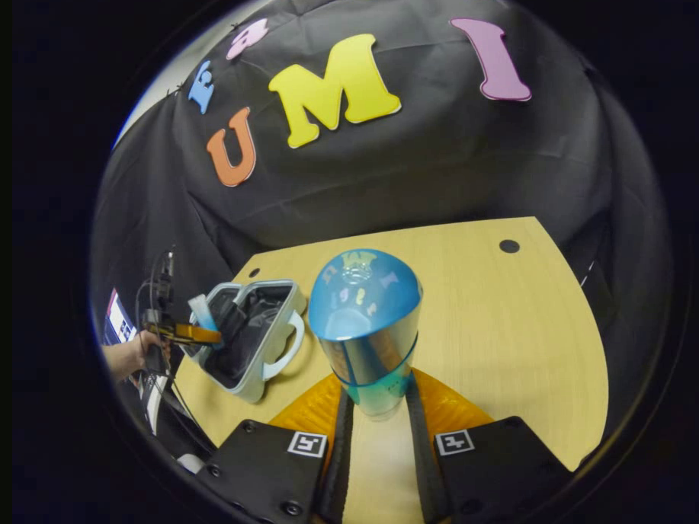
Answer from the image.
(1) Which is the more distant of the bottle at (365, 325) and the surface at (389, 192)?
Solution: The surface at (389, 192).
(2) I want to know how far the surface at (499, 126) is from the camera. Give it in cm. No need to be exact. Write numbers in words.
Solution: Forty centimetres.
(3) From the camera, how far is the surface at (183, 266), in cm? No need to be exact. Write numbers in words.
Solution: Ninety-four centimetres.
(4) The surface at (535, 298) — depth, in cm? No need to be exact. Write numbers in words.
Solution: Thirty-three centimetres.
